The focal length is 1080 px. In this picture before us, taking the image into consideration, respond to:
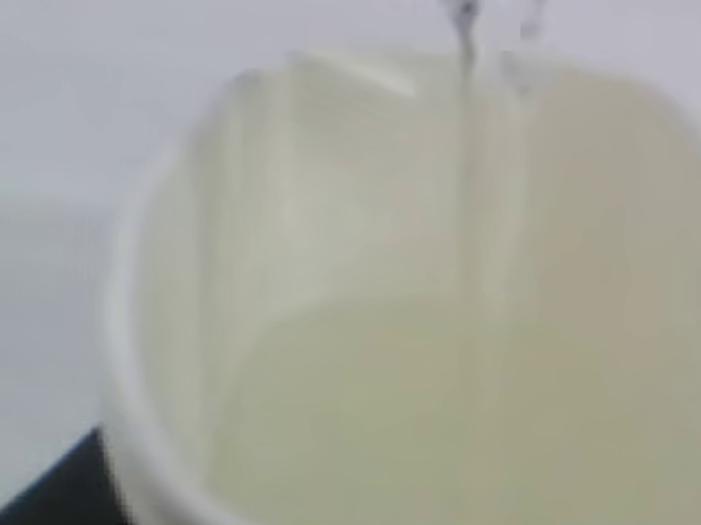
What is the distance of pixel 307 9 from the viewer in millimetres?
434

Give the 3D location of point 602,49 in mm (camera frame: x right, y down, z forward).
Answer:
(101, -85, 423)

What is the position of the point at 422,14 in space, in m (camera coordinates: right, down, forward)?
(0.029, -0.102, 0.439)

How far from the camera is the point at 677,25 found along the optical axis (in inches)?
17.63

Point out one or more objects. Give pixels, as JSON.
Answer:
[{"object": "water", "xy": [481, 82]}]

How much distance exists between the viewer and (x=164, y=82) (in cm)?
37.4

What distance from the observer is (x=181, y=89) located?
37.1 centimetres

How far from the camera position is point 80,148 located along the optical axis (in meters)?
0.33

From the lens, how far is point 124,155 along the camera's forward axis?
33.4cm

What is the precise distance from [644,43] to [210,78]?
0.586 feet

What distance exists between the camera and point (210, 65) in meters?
0.39

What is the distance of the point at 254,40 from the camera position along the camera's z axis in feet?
1.34
